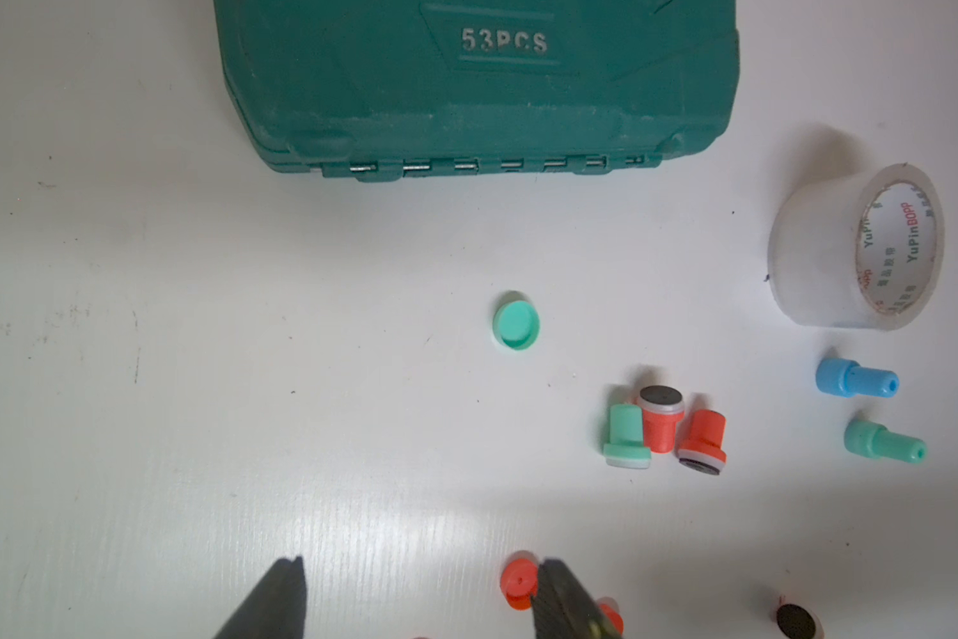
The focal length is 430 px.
<question>need to line the fingers up with the red cap at pixel (518, 581), which way, left or right?</question>
<answer>Right</answer>
<question>What's the depth of the red cap at pixel (518, 581) in this frame?</question>
<answer>26.2 centimetres</answer>
